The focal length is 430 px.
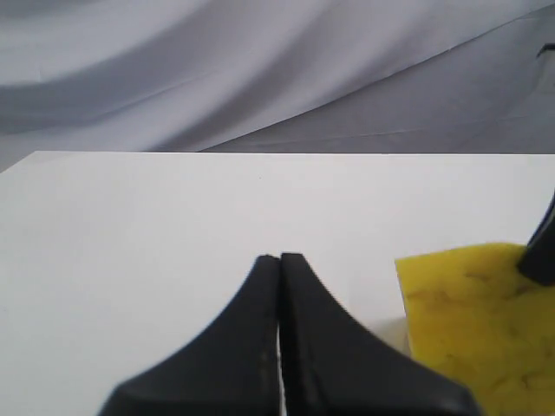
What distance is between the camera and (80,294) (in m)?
0.391

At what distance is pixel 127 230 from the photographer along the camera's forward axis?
18.84 inches

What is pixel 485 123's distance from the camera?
3.835 ft

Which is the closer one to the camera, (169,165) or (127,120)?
(169,165)

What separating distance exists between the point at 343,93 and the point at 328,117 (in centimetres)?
7.9

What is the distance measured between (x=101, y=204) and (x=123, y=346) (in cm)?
24.0

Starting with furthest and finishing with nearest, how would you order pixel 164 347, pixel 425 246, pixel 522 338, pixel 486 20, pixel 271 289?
pixel 486 20 → pixel 425 246 → pixel 164 347 → pixel 522 338 → pixel 271 289

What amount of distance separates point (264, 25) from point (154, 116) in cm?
35.8

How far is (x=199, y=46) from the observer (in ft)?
3.257

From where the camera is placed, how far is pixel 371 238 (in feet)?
1.439

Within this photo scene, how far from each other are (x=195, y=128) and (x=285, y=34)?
1.089ft

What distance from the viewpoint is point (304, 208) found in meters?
0.493

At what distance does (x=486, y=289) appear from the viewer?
230 millimetres

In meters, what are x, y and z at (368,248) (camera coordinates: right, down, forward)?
(0.092, 0.059, 0.425)

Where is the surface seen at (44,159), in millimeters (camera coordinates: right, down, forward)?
(-350, -45, 653)

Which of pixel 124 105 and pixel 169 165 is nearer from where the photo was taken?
pixel 169 165

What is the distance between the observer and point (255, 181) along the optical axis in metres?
0.555

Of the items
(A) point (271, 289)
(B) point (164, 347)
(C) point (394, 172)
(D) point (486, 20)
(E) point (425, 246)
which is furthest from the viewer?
(D) point (486, 20)

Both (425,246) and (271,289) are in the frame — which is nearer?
(271,289)

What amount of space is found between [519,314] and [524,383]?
0.033 m

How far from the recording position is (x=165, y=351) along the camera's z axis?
321 millimetres

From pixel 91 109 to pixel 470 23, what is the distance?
92.9 centimetres

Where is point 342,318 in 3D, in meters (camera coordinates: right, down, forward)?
(0.013, 0.025, 0.082)
